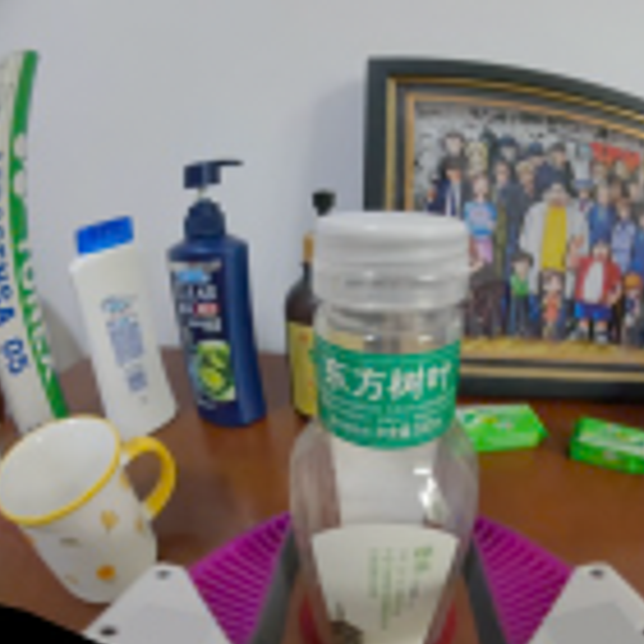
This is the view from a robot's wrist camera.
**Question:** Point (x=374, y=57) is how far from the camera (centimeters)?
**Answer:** Roughly 33.0 cm

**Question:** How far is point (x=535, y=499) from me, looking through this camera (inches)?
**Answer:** Roughly 9.7 in

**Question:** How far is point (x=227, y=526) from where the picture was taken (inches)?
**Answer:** Roughly 9.8 in

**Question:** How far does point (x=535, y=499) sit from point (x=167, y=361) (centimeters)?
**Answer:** Roughly 46.4 cm

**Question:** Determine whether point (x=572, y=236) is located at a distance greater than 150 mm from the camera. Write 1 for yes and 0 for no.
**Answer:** 1

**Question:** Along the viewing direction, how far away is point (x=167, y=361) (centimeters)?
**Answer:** Roughly 51.8 cm

